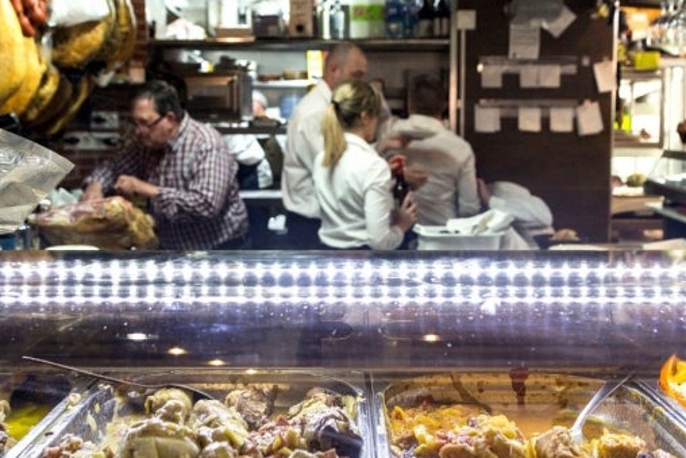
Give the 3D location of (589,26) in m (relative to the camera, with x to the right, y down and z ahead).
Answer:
(1.75, -1.44, 6.49)

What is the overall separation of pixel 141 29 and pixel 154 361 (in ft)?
17.3

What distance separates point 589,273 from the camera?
201 cm

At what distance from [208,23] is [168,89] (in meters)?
3.08

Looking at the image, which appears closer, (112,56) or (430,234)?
(430,234)

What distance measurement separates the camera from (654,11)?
860cm

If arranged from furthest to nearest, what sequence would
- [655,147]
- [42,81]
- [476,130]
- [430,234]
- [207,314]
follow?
[655,147]
[476,130]
[42,81]
[430,234]
[207,314]

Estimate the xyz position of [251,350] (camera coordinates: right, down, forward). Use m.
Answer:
(-0.19, 0.25, 1.89)

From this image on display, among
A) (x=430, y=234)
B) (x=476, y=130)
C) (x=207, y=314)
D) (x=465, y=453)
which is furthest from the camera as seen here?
(x=476, y=130)

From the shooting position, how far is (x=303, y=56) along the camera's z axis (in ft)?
25.3

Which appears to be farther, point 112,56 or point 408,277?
point 112,56

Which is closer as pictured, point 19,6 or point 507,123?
point 19,6

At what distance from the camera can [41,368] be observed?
6.08 feet

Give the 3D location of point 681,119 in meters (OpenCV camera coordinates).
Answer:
(3.23, -1.05, 8.77)

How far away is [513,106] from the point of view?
665cm

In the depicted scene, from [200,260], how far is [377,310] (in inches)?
17.3

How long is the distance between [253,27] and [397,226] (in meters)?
2.96

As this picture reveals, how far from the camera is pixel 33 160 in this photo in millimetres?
1564

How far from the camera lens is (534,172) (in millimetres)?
6748

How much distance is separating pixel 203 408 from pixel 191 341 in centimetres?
26

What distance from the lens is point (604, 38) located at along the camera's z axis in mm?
6492

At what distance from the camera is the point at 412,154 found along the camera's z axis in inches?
197

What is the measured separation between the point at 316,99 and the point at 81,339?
3.42m
